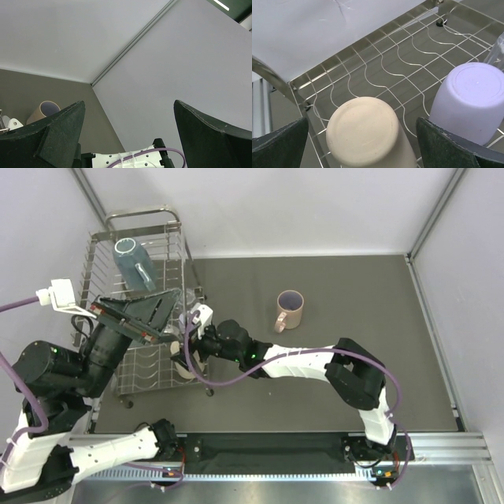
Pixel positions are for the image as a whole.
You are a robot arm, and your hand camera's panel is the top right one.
Give me the fingertip distance to the dish rack at (403,54). -> ~0.306 m
I need to line up with the lavender tumbler at (472,100). How far sideways? -> 0.097 m to the right
How far would the fingers have to move in a straight line to touch the beige tumbler at (371,150)? -> ~0.027 m
